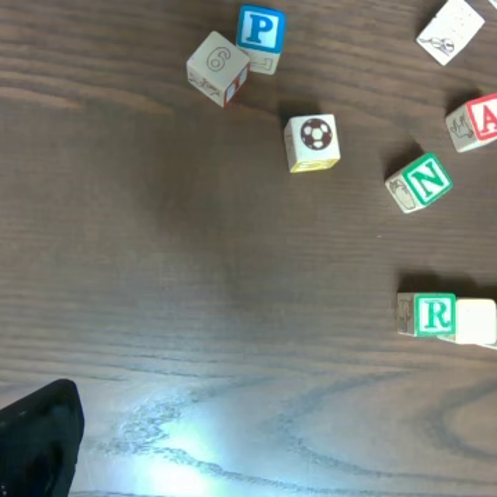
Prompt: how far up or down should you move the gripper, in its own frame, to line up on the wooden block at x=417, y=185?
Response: The gripper should go 2.3 centimeters down.

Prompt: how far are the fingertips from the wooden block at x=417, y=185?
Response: Estimated at 23.9 centimeters.

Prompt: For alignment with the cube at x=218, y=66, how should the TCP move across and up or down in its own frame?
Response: The gripper should go 4.6 centimeters left and 5.1 centimeters up.

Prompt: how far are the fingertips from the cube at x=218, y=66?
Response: Estimated at 25.0 centimeters.

